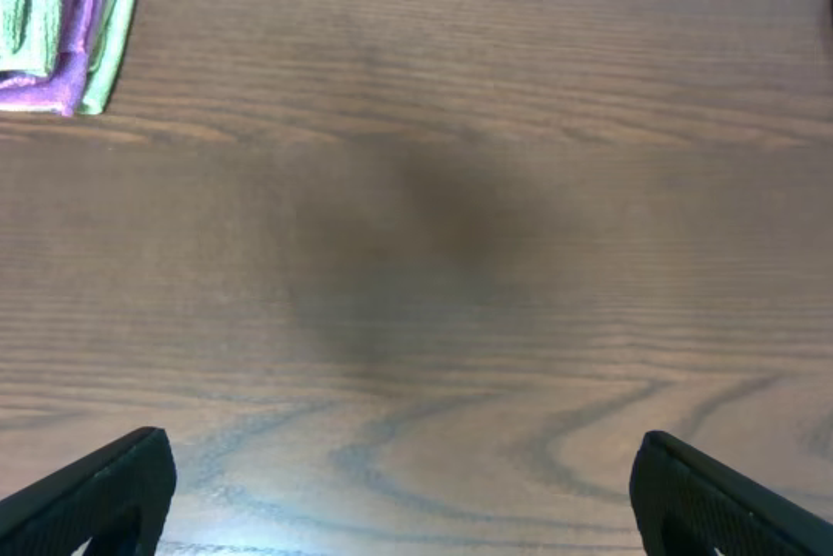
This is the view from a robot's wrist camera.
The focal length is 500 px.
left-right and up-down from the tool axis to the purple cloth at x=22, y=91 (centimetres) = 24 left, 4 up
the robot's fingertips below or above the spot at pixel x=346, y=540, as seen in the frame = above
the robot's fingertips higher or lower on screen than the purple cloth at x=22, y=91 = lower
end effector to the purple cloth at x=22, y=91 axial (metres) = 0.26
